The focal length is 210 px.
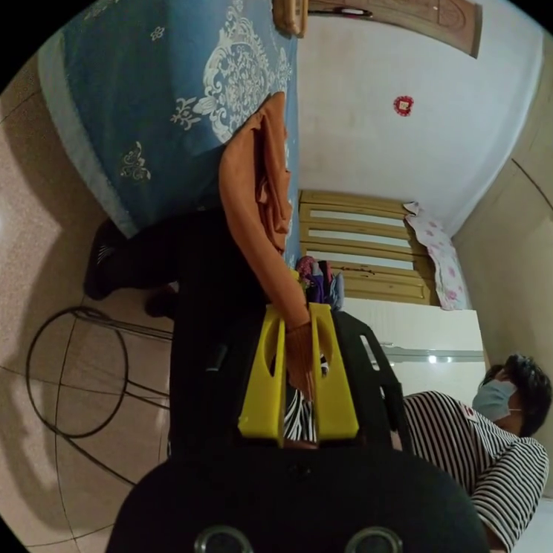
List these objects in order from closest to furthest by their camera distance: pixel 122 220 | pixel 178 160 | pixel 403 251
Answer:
pixel 178 160 < pixel 122 220 < pixel 403 251

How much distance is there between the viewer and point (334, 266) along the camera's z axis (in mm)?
2748

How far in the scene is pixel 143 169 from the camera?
414 mm

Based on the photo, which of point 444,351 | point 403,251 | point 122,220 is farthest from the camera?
point 403,251

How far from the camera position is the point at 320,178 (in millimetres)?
3456

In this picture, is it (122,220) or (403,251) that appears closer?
(122,220)

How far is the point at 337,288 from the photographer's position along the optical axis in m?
1.998

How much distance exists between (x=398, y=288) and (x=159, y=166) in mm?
2803

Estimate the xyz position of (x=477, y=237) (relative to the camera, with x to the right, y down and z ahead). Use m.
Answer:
(3.661, -0.928, 2.728)

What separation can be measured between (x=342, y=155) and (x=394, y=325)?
8.812 ft

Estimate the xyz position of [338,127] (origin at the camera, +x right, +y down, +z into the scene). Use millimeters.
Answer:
(829, -2233, 2603)

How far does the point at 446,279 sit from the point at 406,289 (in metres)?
0.617

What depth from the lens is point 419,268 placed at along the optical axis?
2.588 meters

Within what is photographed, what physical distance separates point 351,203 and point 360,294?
1.810 m

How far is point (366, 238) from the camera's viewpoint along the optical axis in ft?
9.813

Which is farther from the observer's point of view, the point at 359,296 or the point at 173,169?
the point at 359,296

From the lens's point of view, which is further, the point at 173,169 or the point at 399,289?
the point at 399,289

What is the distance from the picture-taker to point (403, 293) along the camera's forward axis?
2413mm

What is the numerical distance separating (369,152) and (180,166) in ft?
11.040

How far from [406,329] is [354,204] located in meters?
2.297

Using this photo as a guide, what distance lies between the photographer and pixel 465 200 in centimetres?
278.1

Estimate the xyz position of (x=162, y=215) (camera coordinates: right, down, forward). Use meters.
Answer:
(-0.313, -0.176, 0.526)

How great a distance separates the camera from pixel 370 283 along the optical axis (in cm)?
254.7
